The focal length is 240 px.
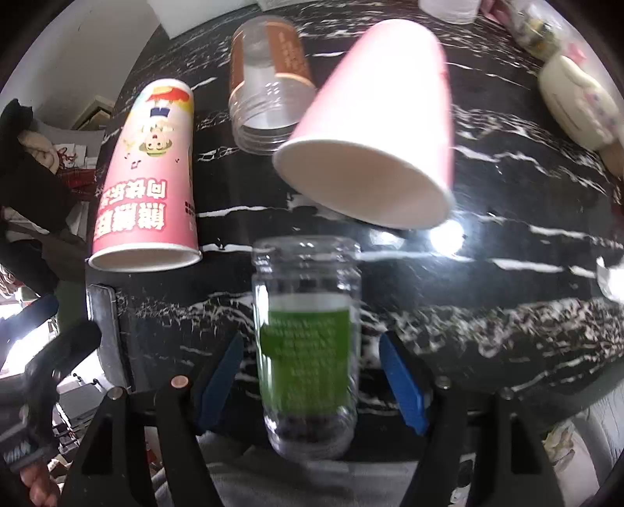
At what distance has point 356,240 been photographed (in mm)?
158

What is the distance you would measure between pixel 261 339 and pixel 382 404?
11.3 cm

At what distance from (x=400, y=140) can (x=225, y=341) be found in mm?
109

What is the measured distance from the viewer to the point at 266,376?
11.5cm

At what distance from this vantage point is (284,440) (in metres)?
0.113

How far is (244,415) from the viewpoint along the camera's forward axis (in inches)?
7.27

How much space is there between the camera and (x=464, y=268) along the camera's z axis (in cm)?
14.2

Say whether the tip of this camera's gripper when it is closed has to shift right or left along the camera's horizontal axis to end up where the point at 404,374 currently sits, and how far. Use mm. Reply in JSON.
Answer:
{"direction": "right", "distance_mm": 36}

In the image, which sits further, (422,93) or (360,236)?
(360,236)

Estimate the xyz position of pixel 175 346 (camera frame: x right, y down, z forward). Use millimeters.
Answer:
(-131, 75, 198)

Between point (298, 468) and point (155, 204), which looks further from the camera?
point (298, 468)

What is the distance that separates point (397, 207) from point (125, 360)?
33.7 cm

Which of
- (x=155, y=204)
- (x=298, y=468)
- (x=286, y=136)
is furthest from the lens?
(x=298, y=468)

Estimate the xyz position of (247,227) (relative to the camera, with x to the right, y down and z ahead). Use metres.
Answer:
(-0.048, -0.031, 0.176)

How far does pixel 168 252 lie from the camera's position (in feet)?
0.553

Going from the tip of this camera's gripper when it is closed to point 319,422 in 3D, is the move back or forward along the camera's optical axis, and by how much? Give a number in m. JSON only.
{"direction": "back", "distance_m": 0.020}

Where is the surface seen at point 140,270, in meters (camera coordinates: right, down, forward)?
(-0.151, 0.001, 0.175)

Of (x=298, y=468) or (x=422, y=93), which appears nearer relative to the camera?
(x=422, y=93)

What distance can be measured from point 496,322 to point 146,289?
0.317 metres

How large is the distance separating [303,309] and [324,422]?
6.5 cm

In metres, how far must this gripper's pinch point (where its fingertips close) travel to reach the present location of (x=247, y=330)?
0.072

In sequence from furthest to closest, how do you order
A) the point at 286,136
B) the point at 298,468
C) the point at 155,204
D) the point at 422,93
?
the point at 298,468, the point at 286,136, the point at 155,204, the point at 422,93

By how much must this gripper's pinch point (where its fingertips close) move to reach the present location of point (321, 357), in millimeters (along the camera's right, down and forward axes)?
(4, 5, -22)

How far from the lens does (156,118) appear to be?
0.415 feet

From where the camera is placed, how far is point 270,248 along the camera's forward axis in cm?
11.4

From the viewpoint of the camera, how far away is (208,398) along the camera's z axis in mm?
72

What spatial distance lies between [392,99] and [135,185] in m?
0.149
